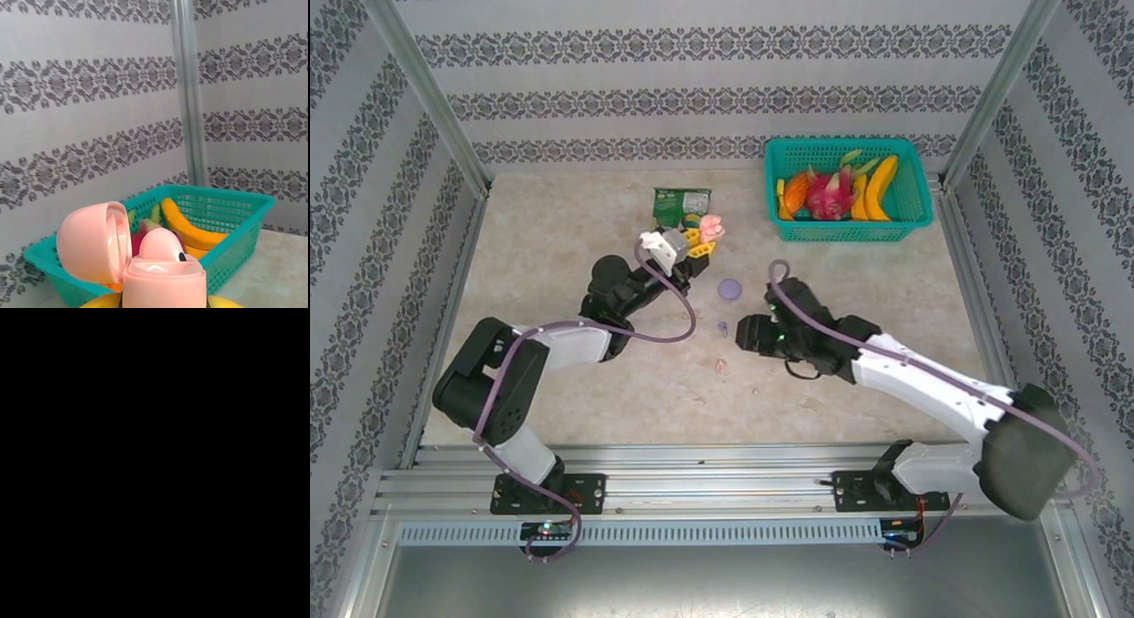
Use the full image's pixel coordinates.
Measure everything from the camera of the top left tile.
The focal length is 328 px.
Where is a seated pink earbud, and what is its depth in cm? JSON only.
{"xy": [161, 245], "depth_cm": 9.7}
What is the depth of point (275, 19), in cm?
61.6
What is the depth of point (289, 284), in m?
0.498
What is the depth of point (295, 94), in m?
0.639
